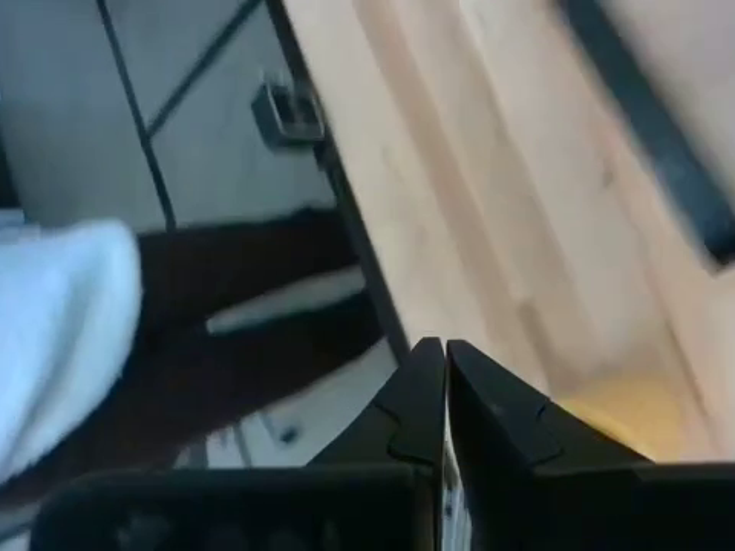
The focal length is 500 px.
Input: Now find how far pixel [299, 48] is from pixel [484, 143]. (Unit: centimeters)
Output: 20.3
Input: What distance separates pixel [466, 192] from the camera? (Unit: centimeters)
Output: 34.2
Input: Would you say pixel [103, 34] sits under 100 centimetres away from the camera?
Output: no
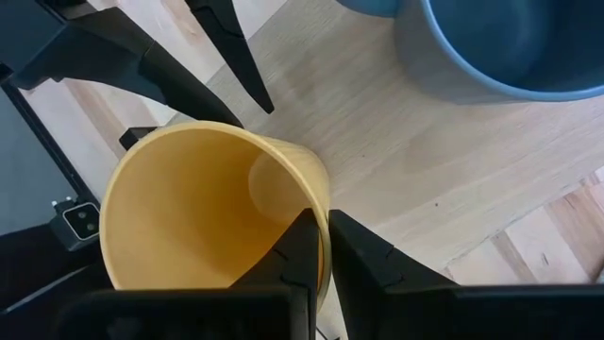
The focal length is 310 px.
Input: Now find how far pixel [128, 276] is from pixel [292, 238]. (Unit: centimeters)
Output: 7.0
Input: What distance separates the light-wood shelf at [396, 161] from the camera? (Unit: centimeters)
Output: 19.6
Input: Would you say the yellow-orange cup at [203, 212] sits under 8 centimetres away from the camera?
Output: no
